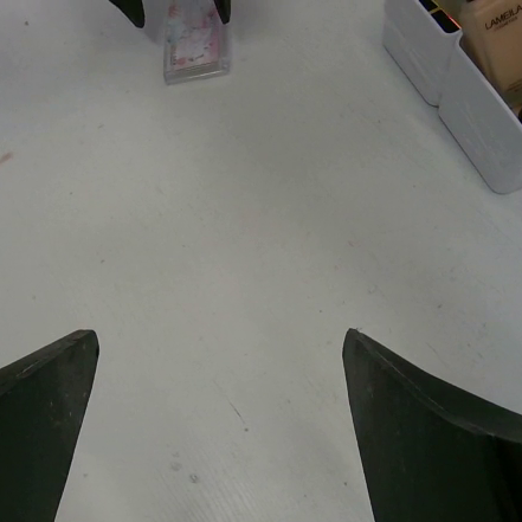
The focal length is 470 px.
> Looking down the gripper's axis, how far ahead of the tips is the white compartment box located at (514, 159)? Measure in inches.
6.9 in forward.
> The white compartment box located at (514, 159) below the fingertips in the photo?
No.
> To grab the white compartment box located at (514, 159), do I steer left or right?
My answer: right.
